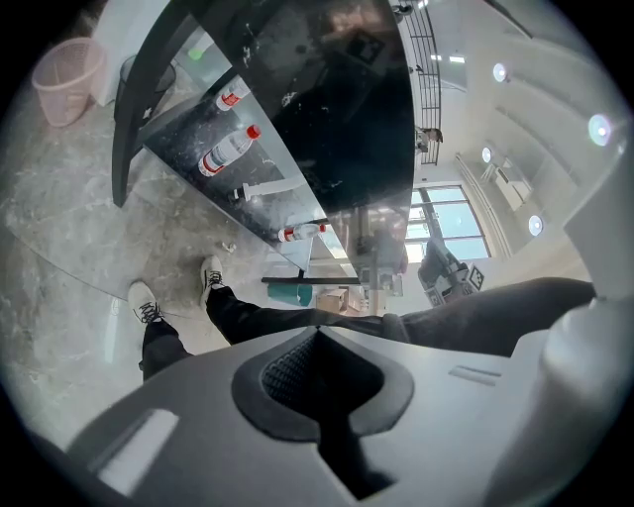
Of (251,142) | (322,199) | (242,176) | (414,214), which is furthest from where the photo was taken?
(414,214)

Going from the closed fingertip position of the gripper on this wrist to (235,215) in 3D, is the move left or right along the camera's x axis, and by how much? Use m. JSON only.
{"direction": "left", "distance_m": 0.296}

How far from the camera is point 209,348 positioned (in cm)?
61.6

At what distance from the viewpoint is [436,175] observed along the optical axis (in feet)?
15.104

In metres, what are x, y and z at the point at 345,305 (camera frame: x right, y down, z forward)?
(0.401, 0.748, 2.050)

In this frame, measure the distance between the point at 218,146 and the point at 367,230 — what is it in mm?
418

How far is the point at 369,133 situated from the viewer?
0.438ft

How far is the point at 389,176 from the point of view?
0.587 ft

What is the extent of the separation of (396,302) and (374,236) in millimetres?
3561

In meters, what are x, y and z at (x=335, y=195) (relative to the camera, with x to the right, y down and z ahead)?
(0.029, -0.092, 0.227)

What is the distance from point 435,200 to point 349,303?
199.57 inches

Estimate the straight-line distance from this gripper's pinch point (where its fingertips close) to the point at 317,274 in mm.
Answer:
1705

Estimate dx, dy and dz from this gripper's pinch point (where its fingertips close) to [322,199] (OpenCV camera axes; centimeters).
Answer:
(0.1, -14.2, 12.9)

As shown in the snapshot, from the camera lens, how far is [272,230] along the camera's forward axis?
2.185 ft

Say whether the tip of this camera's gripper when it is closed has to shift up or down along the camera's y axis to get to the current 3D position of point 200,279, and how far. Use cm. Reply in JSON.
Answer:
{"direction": "down", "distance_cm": 8.0}

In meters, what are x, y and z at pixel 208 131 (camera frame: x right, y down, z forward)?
(-0.363, -0.410, 0.349)

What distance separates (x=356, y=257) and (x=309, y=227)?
27.5 centimetres

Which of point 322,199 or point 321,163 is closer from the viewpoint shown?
point 321,163

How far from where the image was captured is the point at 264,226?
61.8 cm

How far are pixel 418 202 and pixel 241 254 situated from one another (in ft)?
19.616

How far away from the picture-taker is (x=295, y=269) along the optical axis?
143.5 centimetres

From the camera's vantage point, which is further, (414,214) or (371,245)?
(414,214)

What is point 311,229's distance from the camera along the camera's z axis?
2.020ft

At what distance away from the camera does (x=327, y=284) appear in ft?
2.726

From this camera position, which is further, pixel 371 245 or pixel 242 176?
pixel 242 176

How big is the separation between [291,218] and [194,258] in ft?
1.801

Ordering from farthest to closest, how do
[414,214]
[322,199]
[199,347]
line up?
[414,214] > [199,347] > [322,199]
